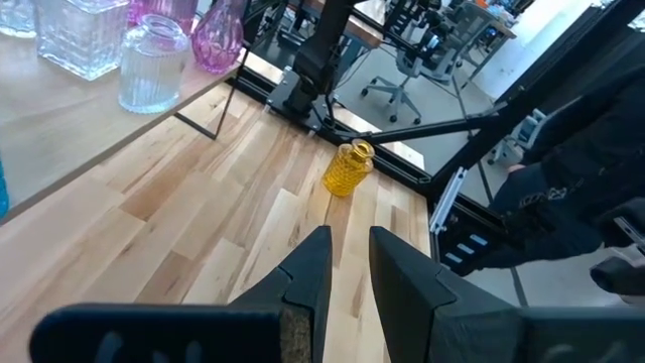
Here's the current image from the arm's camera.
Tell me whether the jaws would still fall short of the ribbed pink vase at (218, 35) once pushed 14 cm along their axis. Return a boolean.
true
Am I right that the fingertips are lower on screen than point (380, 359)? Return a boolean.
false
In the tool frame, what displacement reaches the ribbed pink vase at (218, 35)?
5.4 in to the left, 3.5 in up, 12.9 in forward
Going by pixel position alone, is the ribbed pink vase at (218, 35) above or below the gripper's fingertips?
above
